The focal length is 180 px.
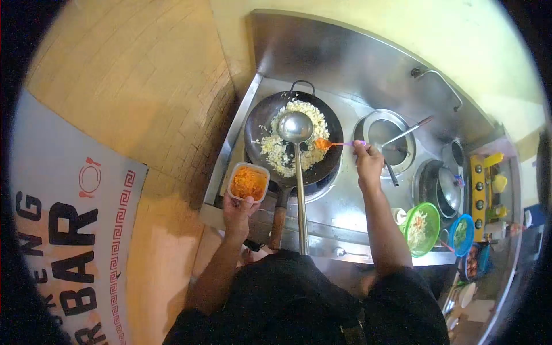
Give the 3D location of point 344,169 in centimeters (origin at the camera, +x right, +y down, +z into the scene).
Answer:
(25.9, -0.4, 69.1)

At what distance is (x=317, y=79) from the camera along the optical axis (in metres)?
0.80

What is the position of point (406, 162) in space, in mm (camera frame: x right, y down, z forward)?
(565, -36, 647)

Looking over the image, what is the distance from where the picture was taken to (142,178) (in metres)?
0.52

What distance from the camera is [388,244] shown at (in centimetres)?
32.4

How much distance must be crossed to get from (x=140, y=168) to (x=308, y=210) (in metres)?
0.67

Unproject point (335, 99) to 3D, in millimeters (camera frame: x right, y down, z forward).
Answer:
(272, -349, 799)

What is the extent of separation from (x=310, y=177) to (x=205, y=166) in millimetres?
705

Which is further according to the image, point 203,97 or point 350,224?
point 203,97

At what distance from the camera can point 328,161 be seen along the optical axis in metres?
0.63

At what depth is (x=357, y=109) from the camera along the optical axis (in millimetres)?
769

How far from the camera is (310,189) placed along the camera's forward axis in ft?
1.99

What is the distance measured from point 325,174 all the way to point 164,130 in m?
0.64

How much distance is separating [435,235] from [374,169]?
57.3cm

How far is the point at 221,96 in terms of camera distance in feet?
3.06

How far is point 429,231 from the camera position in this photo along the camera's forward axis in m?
0.55

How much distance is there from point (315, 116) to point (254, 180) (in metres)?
0.36

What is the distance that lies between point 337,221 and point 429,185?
1.650ft

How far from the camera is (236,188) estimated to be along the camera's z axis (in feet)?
1.51
